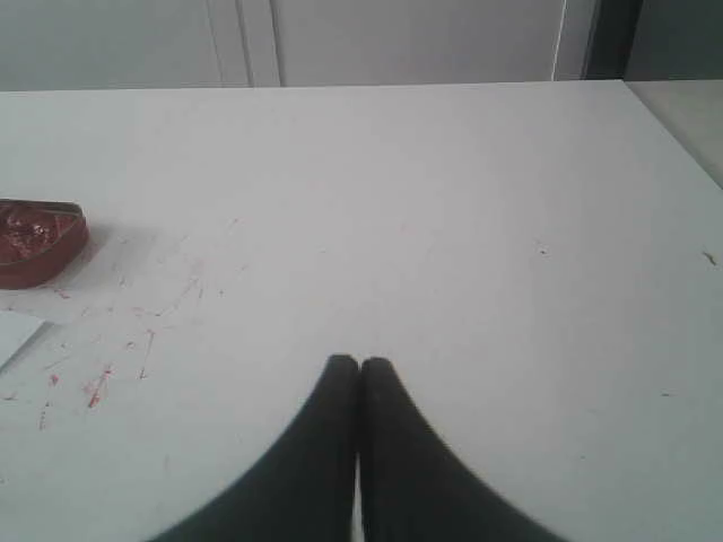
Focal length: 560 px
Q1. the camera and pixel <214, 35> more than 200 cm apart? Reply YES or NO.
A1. NO

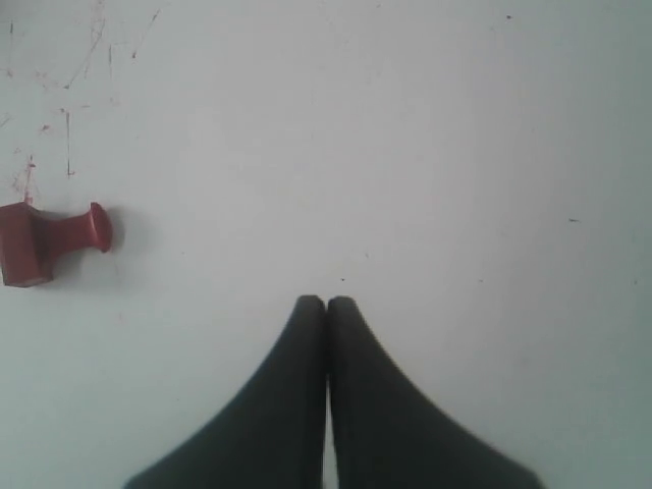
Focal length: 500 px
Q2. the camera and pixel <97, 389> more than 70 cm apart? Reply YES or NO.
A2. NO

